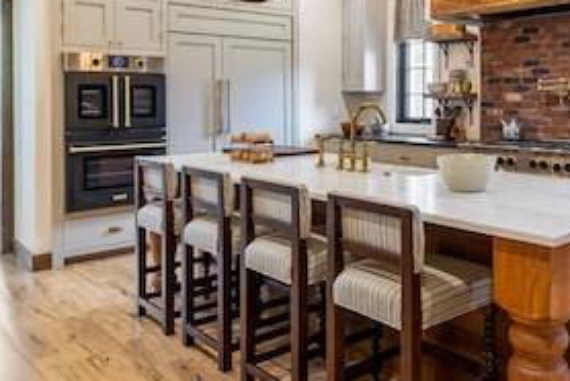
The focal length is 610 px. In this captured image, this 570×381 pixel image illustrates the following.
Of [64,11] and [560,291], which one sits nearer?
[560,291]

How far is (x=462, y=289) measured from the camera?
2.01 m

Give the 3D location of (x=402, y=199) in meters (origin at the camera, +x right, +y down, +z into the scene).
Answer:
(0.42, 0.03, 2.13)

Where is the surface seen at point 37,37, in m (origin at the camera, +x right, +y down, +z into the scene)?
(-1.74, -1.14, 4.80)

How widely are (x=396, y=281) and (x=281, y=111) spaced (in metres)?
4.12

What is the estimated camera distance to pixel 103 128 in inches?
200

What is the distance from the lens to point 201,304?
3.82 meters

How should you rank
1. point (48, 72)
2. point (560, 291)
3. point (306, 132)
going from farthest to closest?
1. point (306, 132)
2. point (48, 72)
3. point (560, 291)

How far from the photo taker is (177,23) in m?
5.34

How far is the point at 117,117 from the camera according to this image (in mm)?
5102

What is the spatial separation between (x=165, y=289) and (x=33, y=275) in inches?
70.2

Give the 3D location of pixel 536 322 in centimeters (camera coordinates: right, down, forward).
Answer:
(72, 38, 171)

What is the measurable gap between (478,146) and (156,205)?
7.16 ft

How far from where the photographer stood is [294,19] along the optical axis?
5.94 metres

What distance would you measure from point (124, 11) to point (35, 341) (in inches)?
104

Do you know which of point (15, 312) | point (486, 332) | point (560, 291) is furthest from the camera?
point (15, 312)

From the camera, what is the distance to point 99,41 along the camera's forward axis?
5040mm

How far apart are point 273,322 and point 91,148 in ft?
8.41

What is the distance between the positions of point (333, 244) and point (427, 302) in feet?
1.41

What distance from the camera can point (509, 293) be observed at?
175 centimetres

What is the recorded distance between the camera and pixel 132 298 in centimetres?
427

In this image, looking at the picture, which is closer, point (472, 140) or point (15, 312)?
point (15, 312)

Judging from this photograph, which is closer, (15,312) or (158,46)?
(15,312)
